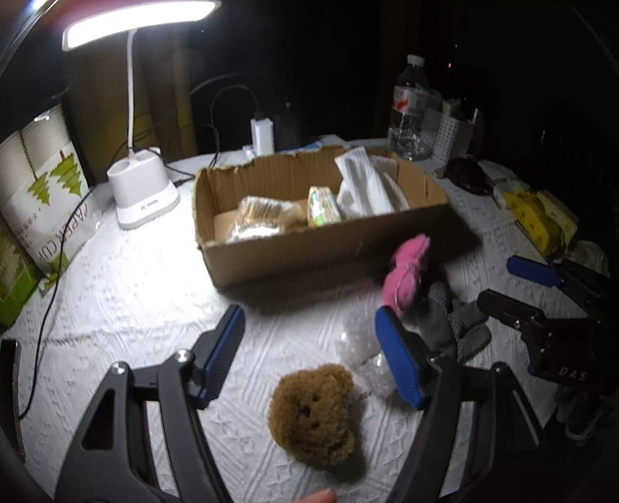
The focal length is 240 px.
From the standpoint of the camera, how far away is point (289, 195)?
302 millimetres

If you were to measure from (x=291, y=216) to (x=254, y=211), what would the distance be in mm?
38

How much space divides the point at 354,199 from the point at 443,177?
27.6 centimetres

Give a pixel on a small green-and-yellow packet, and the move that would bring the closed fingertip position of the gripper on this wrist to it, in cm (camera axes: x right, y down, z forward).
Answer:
(321, 206), offset (1.3, -7.7, 9.9)

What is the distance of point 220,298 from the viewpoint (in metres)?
0.208

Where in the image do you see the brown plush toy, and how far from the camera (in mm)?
(313, 414), 120 mm

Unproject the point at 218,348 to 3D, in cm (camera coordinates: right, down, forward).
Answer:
(-3.3, 3.7, 7.8)

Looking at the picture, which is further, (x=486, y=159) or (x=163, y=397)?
(x=486, y=159)

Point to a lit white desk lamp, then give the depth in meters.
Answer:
(143, 189), 0.281 meters

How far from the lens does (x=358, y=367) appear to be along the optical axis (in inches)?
6.20

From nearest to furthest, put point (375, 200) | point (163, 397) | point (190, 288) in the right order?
1. point (163, 397)
2. point (190, 288)
3. point (375, 200)

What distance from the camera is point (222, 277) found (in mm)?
199

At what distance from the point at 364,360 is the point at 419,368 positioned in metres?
0.095

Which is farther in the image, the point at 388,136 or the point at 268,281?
the point at 388,136

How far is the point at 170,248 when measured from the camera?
0.804 feet

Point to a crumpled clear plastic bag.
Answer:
(361, 348)

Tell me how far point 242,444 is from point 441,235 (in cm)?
32.6

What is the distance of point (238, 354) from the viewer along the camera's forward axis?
17.3 cm

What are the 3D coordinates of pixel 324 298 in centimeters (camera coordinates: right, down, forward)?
(1.5, 4.5, 21.6)

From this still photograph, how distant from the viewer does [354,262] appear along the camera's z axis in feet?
0.807

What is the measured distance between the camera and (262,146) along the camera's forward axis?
34.0 cm
